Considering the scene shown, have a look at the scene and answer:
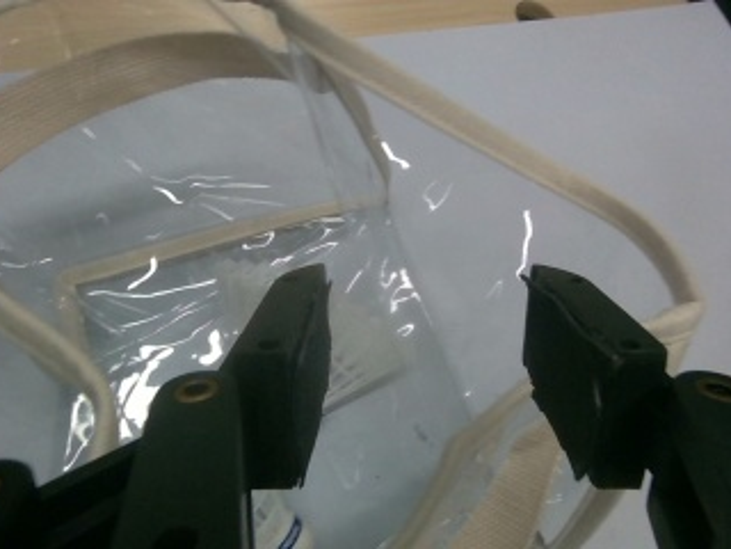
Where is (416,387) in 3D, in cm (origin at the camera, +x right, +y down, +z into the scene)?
(3.3, 7.2, 31.3)

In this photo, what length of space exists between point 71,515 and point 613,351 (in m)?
0.08

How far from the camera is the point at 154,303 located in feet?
0.96

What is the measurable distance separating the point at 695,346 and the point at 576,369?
1.262 ft

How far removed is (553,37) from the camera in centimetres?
46.6

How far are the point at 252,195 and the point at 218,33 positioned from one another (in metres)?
0.13

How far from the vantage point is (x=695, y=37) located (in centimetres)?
53.1

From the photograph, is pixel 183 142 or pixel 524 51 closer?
pixel 183 142

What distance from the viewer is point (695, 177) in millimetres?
453

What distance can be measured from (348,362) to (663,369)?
24.7 cm

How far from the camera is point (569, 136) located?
427mm

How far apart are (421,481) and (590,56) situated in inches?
16.56

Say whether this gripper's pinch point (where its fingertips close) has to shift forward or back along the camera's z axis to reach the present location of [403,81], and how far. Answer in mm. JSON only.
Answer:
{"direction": "forward", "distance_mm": 46}

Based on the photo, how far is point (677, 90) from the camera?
0.49 meters

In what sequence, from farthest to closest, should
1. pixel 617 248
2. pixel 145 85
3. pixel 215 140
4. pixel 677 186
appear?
pixel 677 186
pixel 617 248
pixel 215 140
pixel 145 85

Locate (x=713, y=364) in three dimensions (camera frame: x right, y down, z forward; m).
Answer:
(0.277, 0.072, 0.384)

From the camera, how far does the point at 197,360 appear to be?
288mm

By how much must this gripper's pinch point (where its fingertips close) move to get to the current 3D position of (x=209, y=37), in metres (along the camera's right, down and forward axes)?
(-0.079, -0.108, 0.098)

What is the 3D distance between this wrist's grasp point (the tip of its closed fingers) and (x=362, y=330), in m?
0.21

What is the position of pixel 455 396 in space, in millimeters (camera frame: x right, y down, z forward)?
(58, 79, 318)

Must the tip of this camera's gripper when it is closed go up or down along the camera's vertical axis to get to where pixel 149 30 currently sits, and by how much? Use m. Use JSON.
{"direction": "up", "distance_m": 0.112}

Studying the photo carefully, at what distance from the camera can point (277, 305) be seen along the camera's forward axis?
0.09 metres

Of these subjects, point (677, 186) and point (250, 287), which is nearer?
point (250, 287)

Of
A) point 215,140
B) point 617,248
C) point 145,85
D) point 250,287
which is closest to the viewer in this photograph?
point 145,85

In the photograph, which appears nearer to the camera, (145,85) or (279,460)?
(279,460)

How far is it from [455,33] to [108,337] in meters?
0.36

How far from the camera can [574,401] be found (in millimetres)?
80
